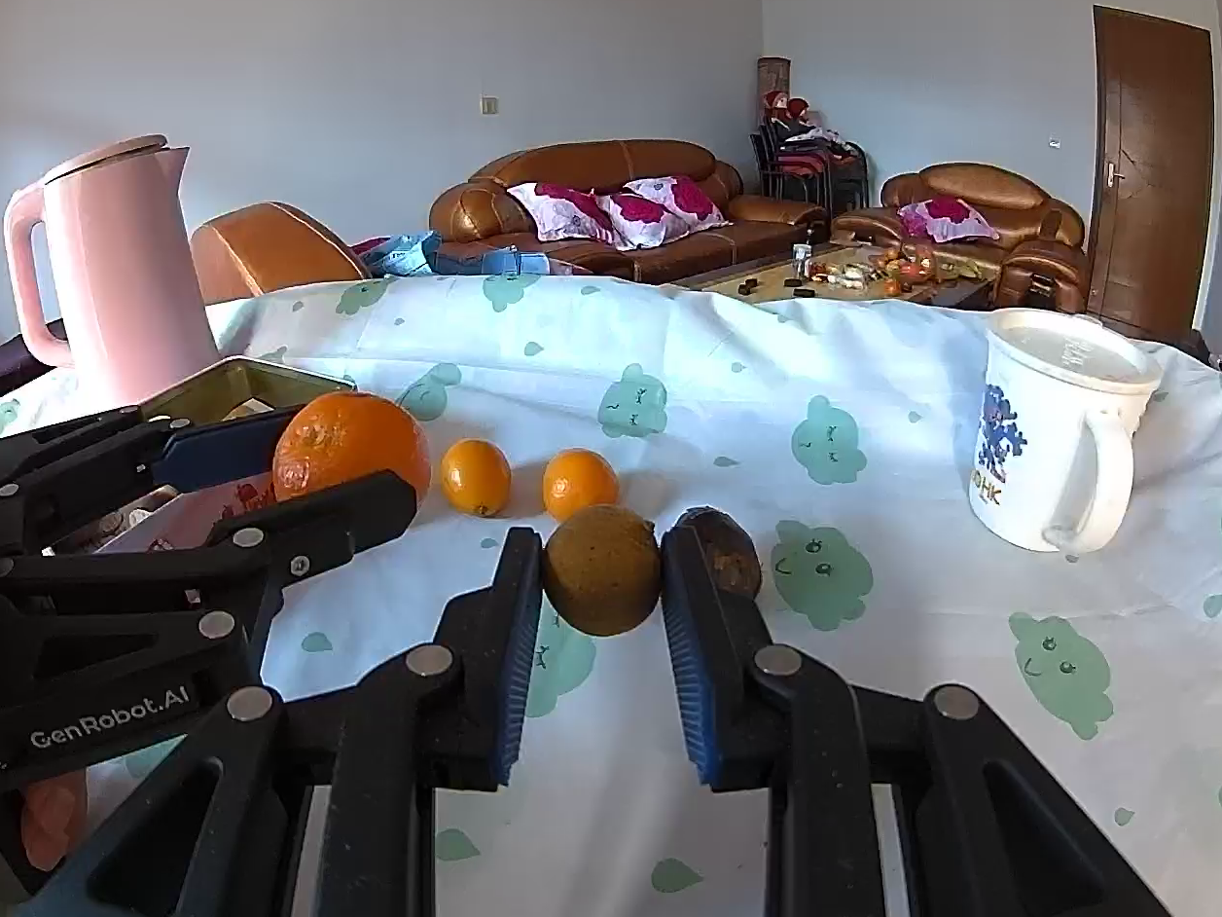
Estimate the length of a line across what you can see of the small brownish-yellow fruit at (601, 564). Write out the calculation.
True size ~ 2.7 cm
Edges: (601, 505), (601, 636)
Apparent size = 636 - 505 = 131 px
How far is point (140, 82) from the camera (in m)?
1.64
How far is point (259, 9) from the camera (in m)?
1.87
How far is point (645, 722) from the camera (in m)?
0.17
